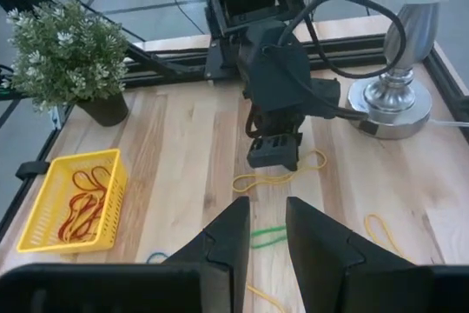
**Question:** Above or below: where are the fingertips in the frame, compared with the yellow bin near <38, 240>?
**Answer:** In the frame, the fingertips are above the yellow bin near <38, 240>.

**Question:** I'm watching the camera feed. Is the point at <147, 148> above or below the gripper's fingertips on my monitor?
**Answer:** The point at <147, 148> appears above the gripper's fingertips in the image.

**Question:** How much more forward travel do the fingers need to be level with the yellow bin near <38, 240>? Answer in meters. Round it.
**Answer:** Approximately 0.22 meters.

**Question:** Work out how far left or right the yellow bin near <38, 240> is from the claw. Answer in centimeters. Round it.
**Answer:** 29 centimeters left, more or less.

